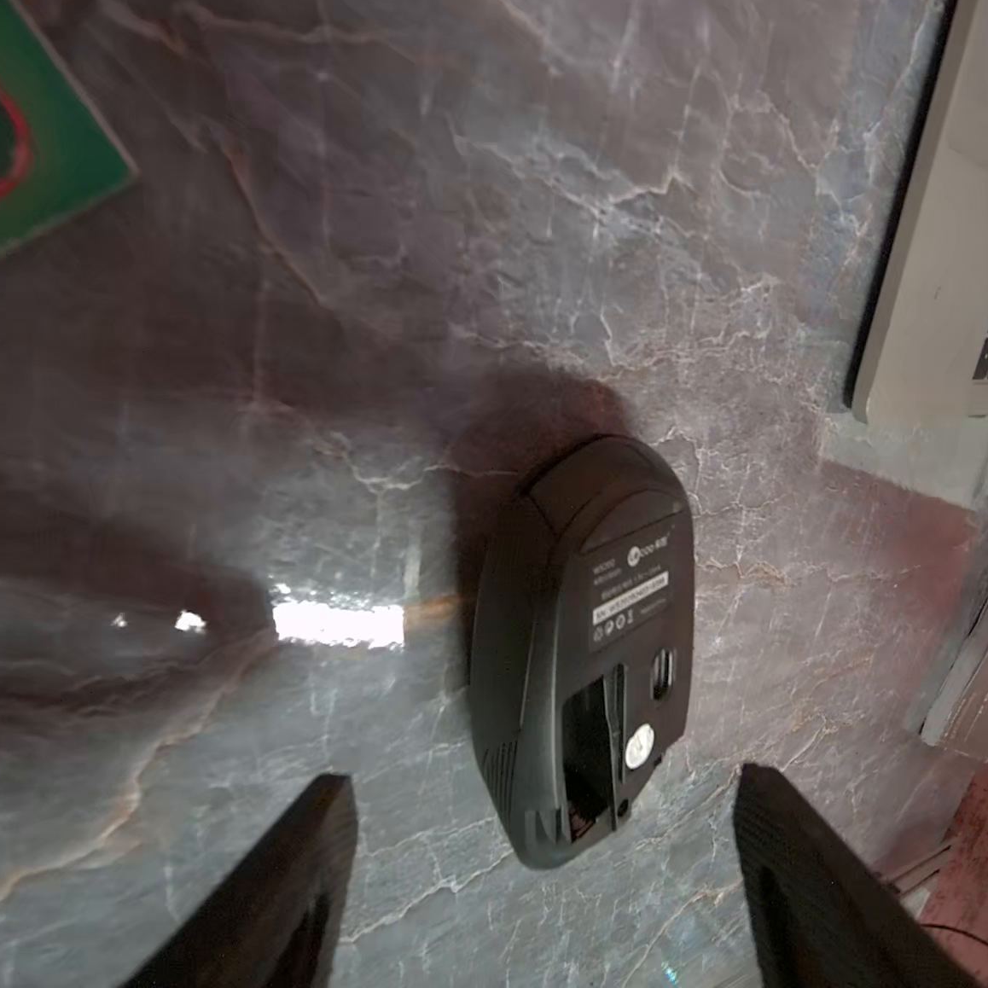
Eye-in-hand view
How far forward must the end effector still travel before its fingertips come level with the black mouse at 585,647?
2.6 cm
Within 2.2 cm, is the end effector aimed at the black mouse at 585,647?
yes
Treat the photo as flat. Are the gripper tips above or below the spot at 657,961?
above
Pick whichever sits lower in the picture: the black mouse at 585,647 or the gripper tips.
the gripper tips
